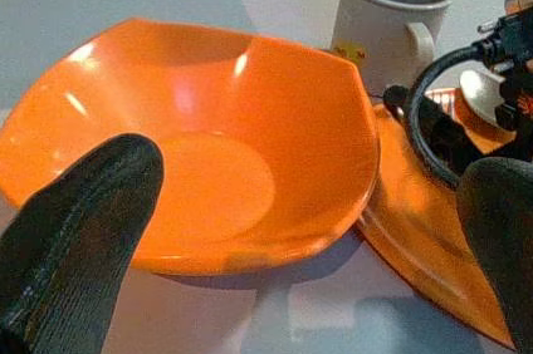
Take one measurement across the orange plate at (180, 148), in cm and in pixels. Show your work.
Actual size ≈ 18.0 cm
Edges: (6, 121), (374, 179)
Size in pixels = √((374 − 6)² + (179 − 121)²) = 373 px
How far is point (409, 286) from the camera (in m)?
0.25
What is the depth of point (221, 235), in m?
0.27
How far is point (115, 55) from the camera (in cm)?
30.8
